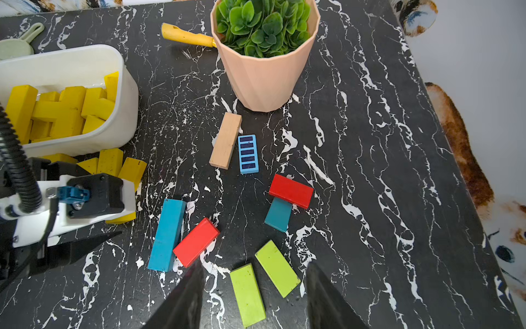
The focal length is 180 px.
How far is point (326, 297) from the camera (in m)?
0.071
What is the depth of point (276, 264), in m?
0.244
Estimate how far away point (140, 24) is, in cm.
41.2
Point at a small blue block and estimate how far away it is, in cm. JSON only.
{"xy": [172, 213], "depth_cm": 26.9}
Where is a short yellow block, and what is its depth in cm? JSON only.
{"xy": [110, 158], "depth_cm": 30.0}
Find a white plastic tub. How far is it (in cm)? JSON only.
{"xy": [52, 71], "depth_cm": 32.9}
